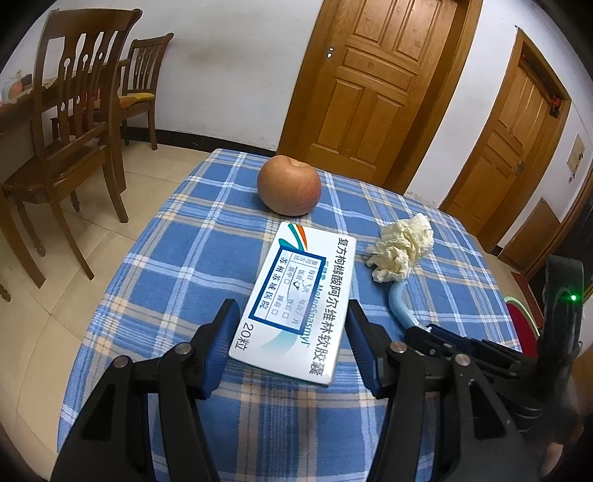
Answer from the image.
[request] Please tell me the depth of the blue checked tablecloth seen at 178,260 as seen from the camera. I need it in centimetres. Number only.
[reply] 18.5
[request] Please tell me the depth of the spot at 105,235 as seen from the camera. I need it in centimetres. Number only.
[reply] 80.6
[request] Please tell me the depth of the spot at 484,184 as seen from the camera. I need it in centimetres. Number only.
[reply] 150.9
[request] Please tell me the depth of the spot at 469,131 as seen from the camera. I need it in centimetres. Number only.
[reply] 109.9
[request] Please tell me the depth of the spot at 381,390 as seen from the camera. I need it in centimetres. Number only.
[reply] 6.3
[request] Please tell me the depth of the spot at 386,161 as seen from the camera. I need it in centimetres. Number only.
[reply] 161.2
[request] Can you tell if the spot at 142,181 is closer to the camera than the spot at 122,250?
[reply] No.
